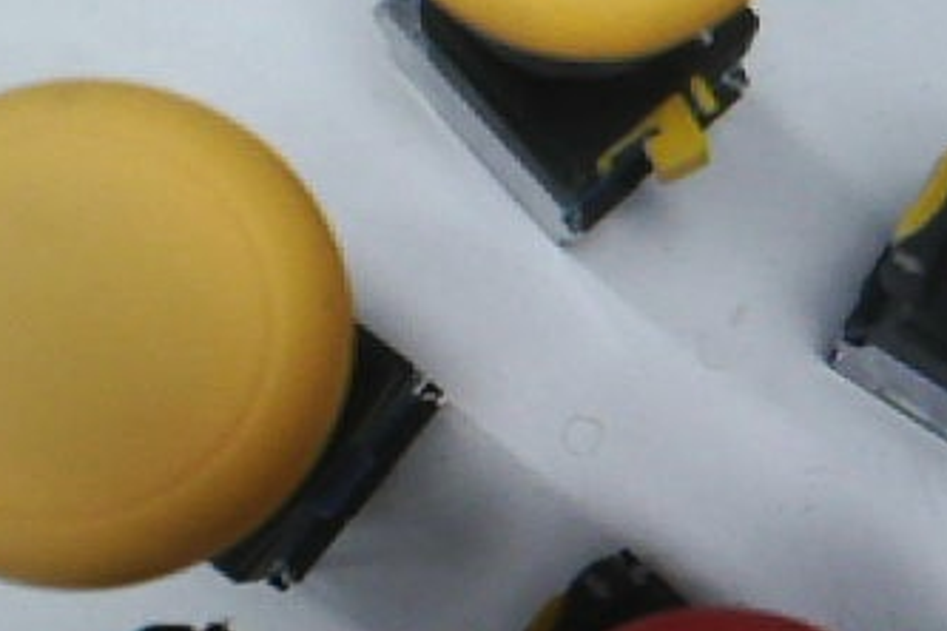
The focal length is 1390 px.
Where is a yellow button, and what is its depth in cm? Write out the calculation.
Pixel: (86, 322)
Edges: (85, 83), (85, 584)
Apparent size = 584 - 83 = 501 px
True size: about 3.7 cm
Depth = focal length * true size / apparent size = 1390 * 3.7 / 501 = 10.3 cm
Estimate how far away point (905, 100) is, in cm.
18.9
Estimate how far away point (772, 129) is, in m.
0.19
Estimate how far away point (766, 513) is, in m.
0.18
